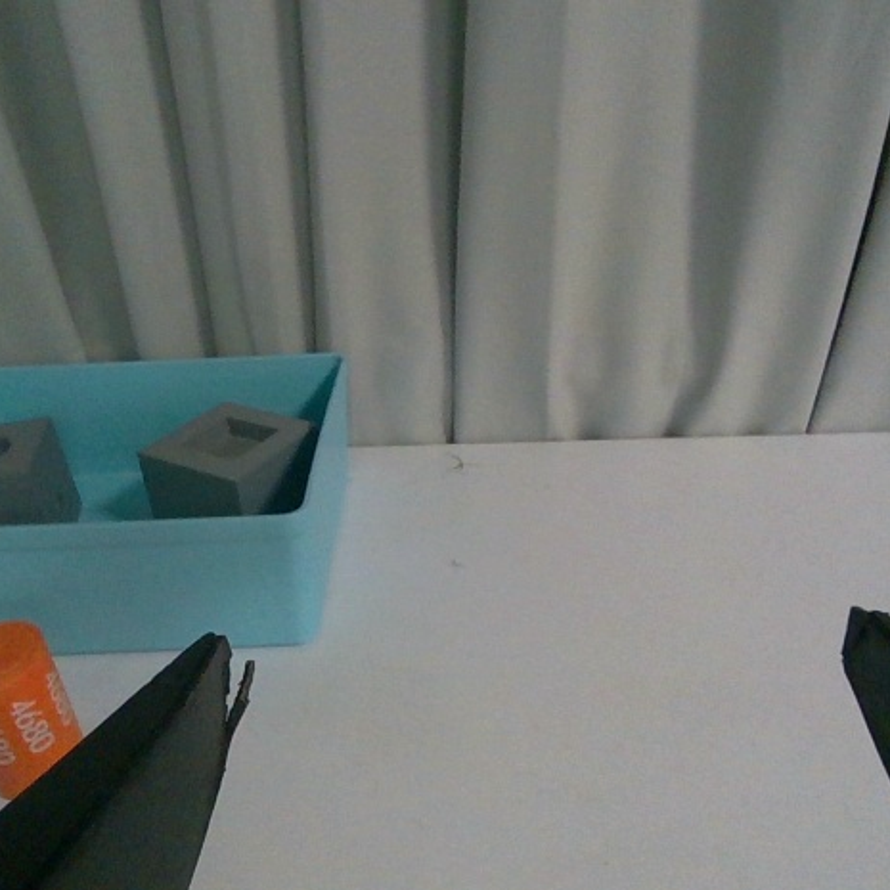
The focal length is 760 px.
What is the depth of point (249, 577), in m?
0.436
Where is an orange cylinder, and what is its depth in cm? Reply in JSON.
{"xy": [0, 680], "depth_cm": 34.8}
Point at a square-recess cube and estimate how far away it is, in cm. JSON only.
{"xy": [222, 467], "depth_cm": 49.8}
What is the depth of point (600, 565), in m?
0.541
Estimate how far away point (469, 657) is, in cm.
46.6
